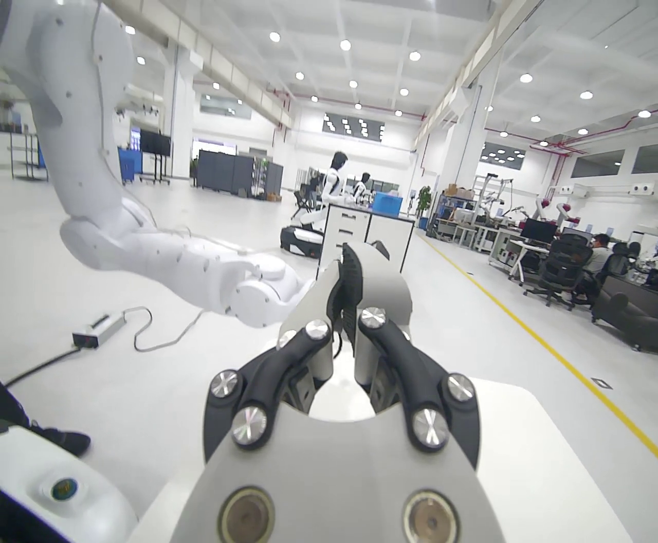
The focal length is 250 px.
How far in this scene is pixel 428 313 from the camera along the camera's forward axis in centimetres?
256.0

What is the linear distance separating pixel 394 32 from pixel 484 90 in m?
2.185

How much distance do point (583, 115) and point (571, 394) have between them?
7.274 meters

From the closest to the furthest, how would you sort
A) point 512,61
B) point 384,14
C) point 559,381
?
point 559,381, point 384,14, point 512,61

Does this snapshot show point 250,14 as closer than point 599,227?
Yes

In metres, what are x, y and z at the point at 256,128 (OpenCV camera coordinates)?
(-2.259, -3.805, 6.954)

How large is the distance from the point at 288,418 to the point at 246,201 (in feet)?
18.792

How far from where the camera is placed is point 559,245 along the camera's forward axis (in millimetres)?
3487

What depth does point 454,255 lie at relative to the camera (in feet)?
18.194

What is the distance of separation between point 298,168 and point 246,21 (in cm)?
337.5

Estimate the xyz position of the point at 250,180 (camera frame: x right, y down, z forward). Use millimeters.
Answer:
(-1755, -1652, 5070)

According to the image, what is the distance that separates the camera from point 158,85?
5.293m

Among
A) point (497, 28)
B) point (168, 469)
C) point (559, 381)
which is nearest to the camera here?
point (168, 469)

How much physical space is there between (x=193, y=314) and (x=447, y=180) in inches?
225.17

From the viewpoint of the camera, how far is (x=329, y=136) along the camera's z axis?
6902 mm

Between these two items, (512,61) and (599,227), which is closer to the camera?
(512,61)

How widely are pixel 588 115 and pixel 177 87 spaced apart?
9626 mm

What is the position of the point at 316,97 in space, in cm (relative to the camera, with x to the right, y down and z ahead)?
(-52.8, -476.5, 708.4)

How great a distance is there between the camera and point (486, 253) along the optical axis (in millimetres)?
6172

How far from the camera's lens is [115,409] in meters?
1.007

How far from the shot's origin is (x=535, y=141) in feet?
22.121

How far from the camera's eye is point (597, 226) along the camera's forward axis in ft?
17.782
